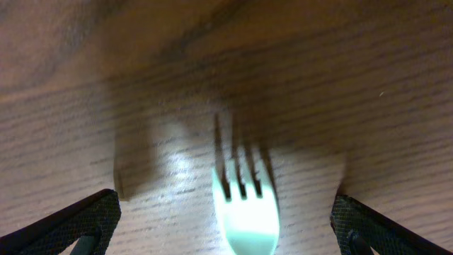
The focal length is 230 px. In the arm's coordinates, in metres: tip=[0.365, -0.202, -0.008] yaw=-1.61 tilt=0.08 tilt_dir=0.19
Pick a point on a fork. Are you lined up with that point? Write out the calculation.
Fork: at (248, 213)
Where the gripper would land: (224, 203)
Gap right in the image: about 0.010 m
Gap up in the image: about -0.005 m
Image right, in the arm's axes = (cos(yaw), sin(yaw)) = (cos(-1.61), sin(-1.61)) = (-0.039, -0.999)
Image up, in the arm's axes = (-sin(yaw), cos(yaw)) = (0.999, -0.039)
Move = gap right * image right + gap up * image up = 0.010 * (-0.039, -0.999) + (-0.005) * (0.999, -0.039) = (-0.005, -0.010) m
Goal = tip + move = (0.365, -0.202) + (-0.005, -0.010) = (0.360, -0.212) m
Length of the move = sqrt((-0.005)^2 + (-0.010)^2) = 0.011 m
Lined up (within 0.02 m)? 0.011 < 0.02, so yes
